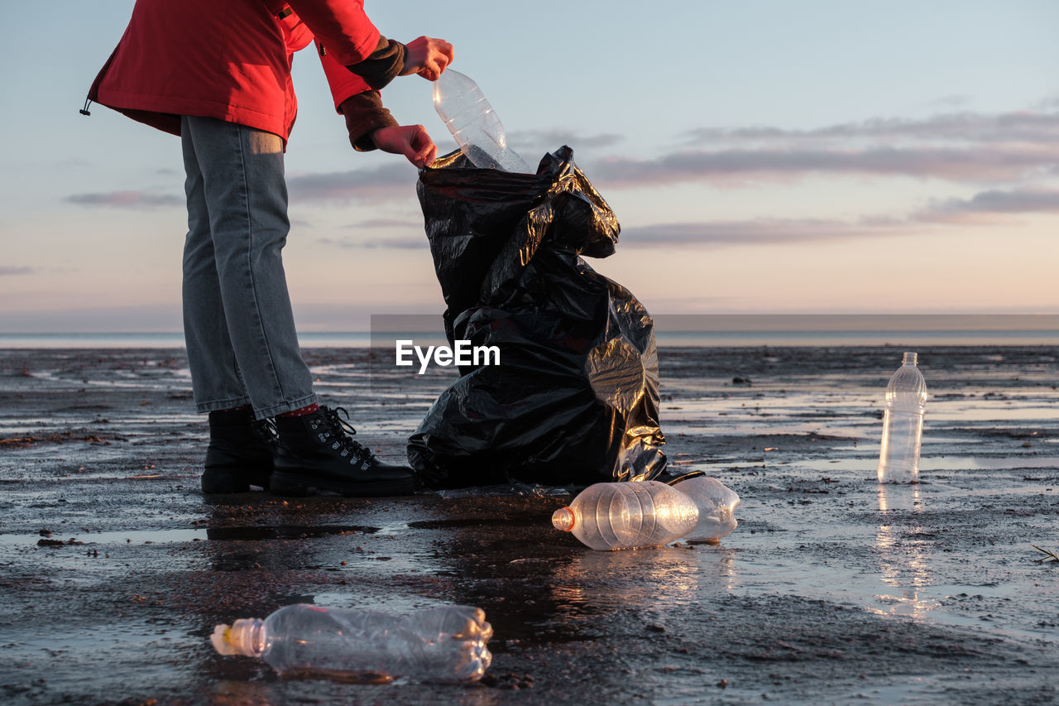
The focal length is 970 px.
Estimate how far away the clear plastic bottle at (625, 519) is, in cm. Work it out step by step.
Endpoints: (551, 520), (698, 511)
Physical size ≈ 40.0 cm
Size in the image = √((698 − 551)² + (520 − 511)²) = 147 px
Distance = focal length × physical size ÷ size in the image = 970 × 40.0 ÷ 147 = 263.9 cm
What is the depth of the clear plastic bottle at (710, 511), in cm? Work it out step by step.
Endpoints: (672, 486), (736, 527)
Physical size ≈ 21.6 cm
Size in the image = √((736 − 672)² + (527 − 486)²) = 76 px
Distance = focal length × physical size ÷ size in the image = 970 × 21.6 ÷ 76 = 275.7 cm
